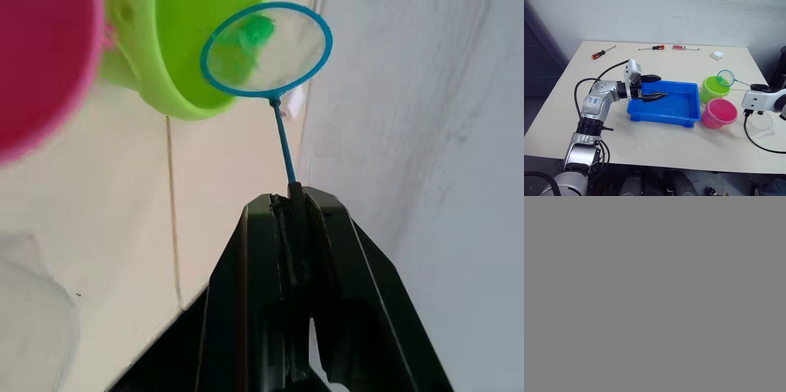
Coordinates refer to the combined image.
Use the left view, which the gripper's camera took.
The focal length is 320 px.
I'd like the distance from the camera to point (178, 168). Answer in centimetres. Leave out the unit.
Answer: 27.9
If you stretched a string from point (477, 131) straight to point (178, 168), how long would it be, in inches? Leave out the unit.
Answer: 20.3
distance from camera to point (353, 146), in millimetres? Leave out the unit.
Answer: 576
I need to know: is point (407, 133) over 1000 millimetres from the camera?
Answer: no
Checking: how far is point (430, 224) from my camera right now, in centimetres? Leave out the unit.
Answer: 64.3
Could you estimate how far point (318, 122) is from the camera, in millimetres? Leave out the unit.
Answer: 525
